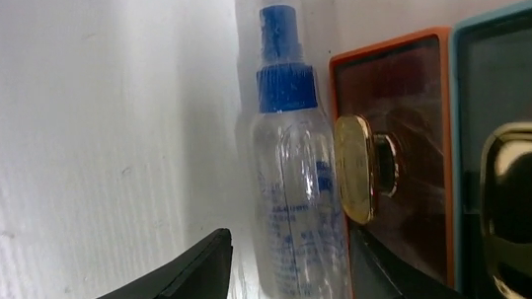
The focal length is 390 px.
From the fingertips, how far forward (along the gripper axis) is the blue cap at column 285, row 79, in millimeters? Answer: 38
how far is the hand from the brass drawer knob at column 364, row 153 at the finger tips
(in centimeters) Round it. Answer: 4
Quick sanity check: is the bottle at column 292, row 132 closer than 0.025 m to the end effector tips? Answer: No.
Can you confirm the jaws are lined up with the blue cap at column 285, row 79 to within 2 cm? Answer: No.
